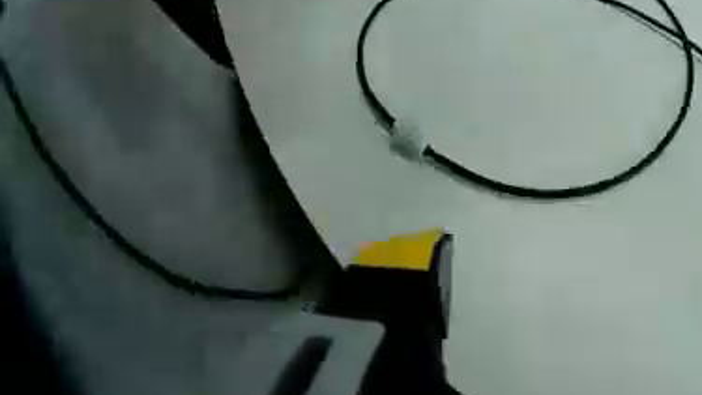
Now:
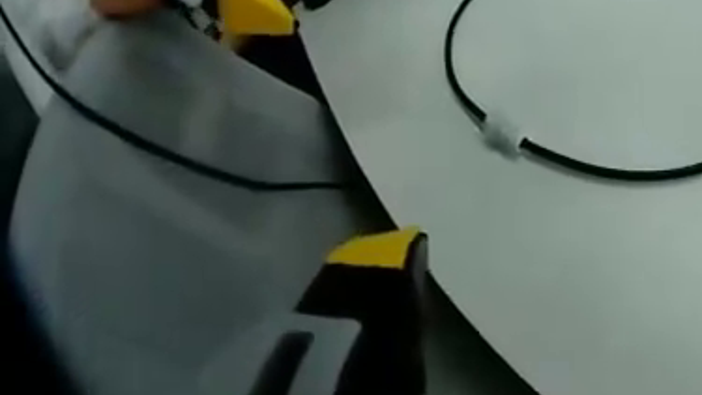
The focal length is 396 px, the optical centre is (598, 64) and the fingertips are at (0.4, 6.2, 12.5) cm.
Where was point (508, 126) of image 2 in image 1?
[416, 133]
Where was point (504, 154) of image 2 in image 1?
[408, 158]
